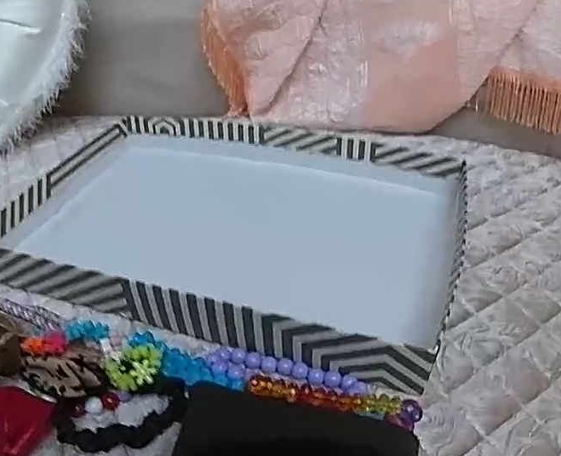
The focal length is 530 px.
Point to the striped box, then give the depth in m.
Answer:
(186, 306), 0.287 m

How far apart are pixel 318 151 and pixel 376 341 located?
0.245m

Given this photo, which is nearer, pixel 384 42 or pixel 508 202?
pixel 508 202

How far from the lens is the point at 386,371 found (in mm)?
262

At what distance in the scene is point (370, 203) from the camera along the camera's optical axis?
42.7cm

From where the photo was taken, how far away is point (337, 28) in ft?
1.769

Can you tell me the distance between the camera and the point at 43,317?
0.322 meters

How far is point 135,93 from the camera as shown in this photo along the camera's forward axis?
664 mm

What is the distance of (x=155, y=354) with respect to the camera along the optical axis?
0.257 meters

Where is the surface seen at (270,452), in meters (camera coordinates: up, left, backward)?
(-0.091, 0.003, -0.201)

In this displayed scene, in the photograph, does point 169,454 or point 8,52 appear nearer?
point 169,454

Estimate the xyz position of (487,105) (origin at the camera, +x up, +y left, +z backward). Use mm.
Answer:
(135, -217, -517)

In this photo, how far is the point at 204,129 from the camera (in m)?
0.492

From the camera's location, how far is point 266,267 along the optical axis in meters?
0.357

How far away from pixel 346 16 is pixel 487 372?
400 mm

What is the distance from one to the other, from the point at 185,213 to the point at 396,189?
18.0 centimetres

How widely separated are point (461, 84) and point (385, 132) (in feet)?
0.333

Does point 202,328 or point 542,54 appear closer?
point 202,328
